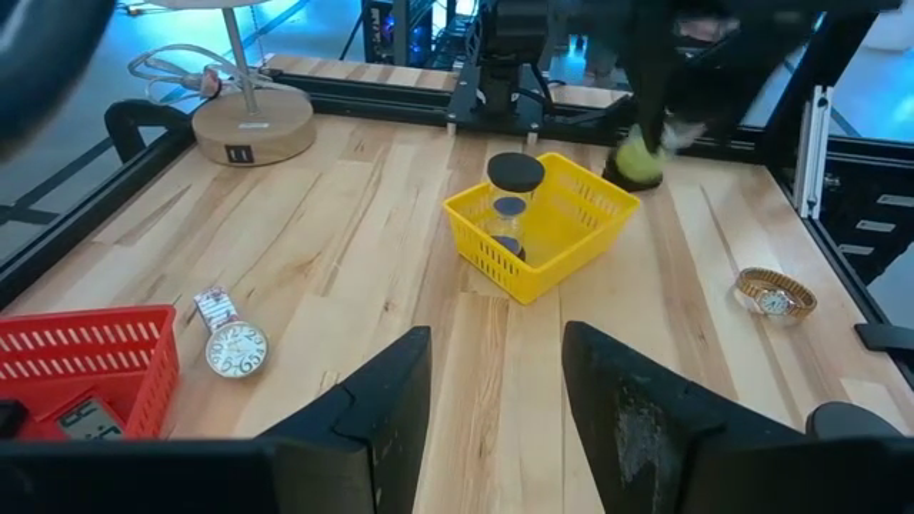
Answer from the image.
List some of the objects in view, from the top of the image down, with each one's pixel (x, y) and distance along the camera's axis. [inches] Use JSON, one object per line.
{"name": "lamp with wooden base", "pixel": [252, 126], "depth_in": 21.1}
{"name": "black round object", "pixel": [509, 172], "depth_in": 14.4}
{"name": "clear jar", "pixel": [513, 177], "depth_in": 14.3}
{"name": "yellow plastic basket", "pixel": [576, 214], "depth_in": 18.7}
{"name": "gold wristwatch", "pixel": [771, 291], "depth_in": 16.0}
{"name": "gold wristwatch", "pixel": [234, 349], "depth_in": 12.9}
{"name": "red plastic basket", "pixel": [124, 359], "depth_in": 12.6}
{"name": "digital device", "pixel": [90, 419], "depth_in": 11.5}
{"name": "black round object", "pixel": [833, 420], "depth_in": 8.9}

